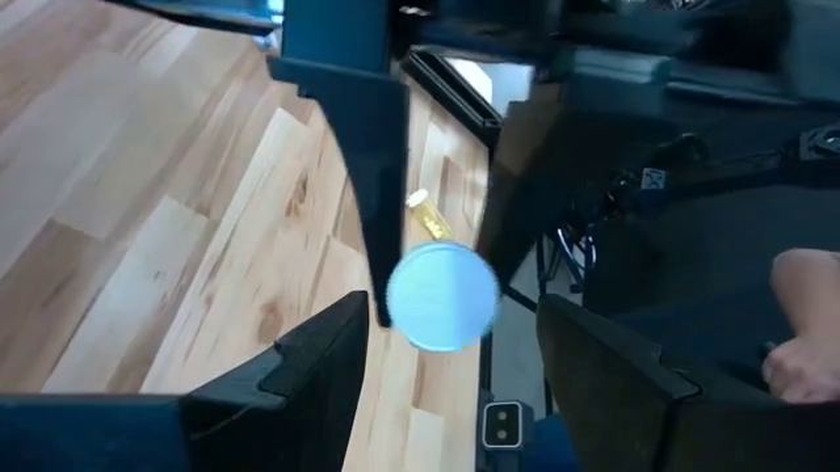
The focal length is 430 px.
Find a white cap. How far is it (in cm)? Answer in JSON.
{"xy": [441, 295], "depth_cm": 10.1}
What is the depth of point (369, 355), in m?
0.39
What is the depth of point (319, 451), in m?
0.07
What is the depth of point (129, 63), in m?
0.32
